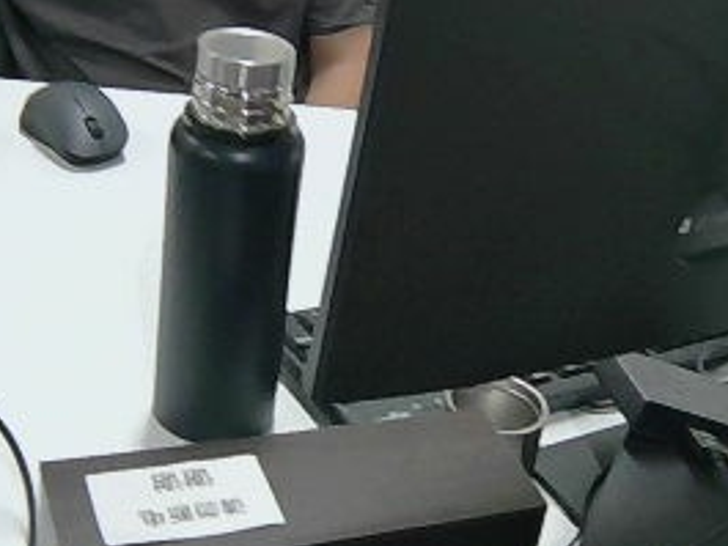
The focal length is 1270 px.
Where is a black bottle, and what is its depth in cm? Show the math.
Location: (234, 141)
Edges: (166, 227), (289, 241)
Size in pixels = √((289 − 166)² + (241 − 227)²) = 124 px
True size ≈ 6.3 cm
Depth = focal length × true size ÷ size in pixels = 1270 × 6.3 ÷ 124 = 64.5 cm
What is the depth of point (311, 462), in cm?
60.9
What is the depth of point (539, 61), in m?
0.483
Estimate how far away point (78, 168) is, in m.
0.964
